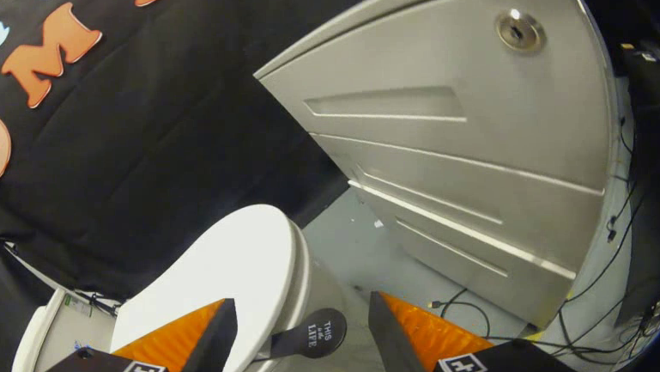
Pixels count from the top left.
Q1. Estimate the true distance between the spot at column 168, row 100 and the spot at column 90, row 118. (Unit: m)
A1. ~0.184 meters.

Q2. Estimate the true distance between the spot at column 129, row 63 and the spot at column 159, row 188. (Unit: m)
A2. ~0.328 meters.

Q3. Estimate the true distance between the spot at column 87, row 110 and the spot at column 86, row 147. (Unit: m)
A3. ~0.091 meters.

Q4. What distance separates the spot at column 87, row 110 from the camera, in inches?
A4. ~15.8 inches.

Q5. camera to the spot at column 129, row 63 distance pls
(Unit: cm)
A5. ~41.8 centimeters.

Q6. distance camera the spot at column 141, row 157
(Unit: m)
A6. ~0.496 meters.

